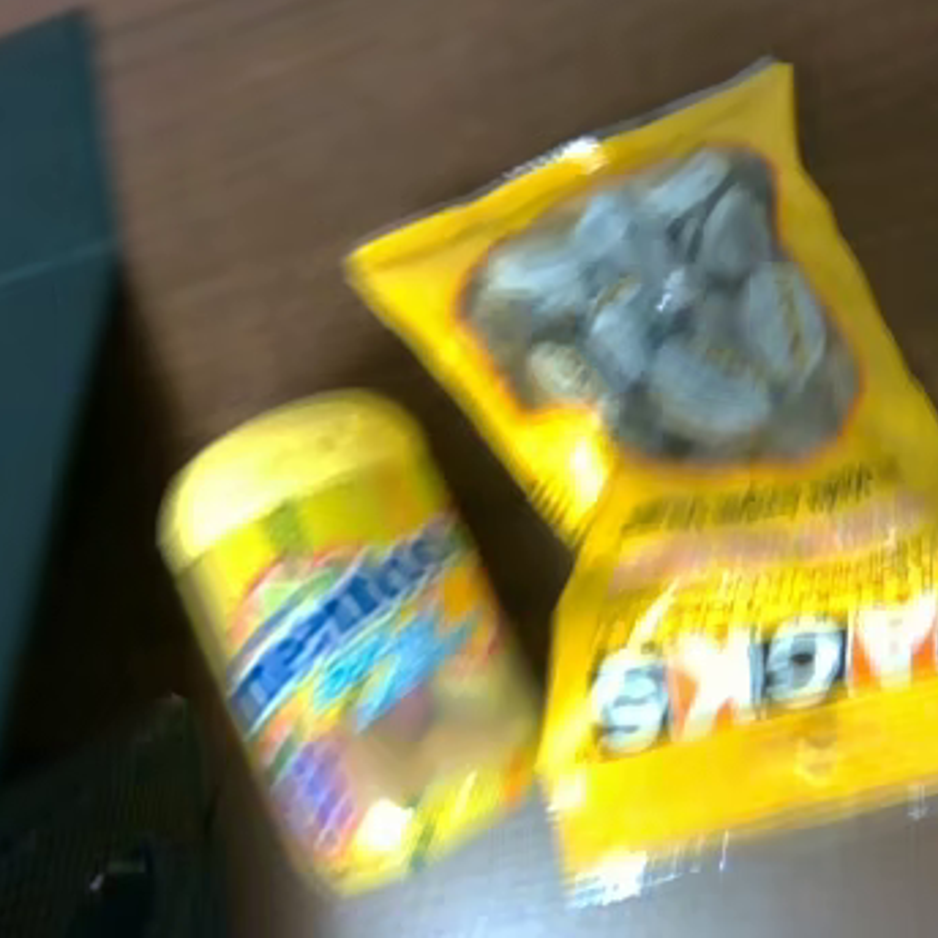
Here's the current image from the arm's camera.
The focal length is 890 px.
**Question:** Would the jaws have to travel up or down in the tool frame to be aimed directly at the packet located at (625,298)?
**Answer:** up

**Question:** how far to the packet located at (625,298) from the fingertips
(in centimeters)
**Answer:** 10.8

